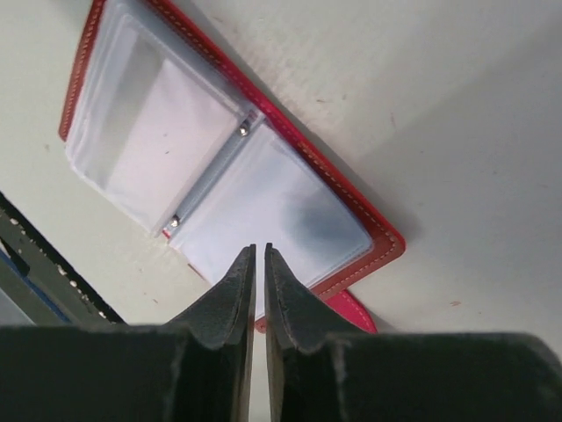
the spot at pixel <457, 266> depth (from camera): 146mm
distance camera to the spot at pixel <30, 396>: 28mm
farther one between the spot at pixel <293, 41> and the spot at pixel <551, 43>: the spot at pixel <293, 41>
estimated 3D distance, the spot at pixel <457, 266> to the spot at pixel <371, 244>: 35mm
the spot at pixel <382, 96> distance from lens: 127mm
the spot at pixel <371, 244> camera depth: 143mm
the spot at pixel <485, 159> z-depth: 124mm
